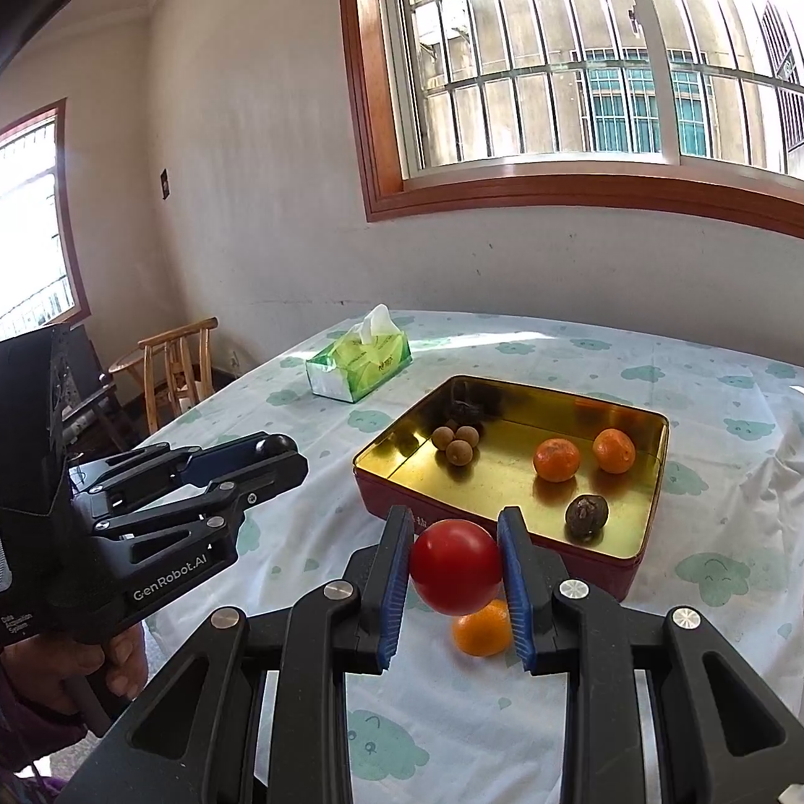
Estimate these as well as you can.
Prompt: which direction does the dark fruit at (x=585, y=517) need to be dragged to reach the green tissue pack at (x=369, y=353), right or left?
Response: Left.

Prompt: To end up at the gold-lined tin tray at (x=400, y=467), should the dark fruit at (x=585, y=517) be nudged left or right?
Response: Left.

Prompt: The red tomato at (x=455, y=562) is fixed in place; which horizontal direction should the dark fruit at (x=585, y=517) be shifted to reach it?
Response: Left.

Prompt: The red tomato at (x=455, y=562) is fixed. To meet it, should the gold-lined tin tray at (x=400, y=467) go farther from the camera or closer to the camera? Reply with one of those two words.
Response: Closer.

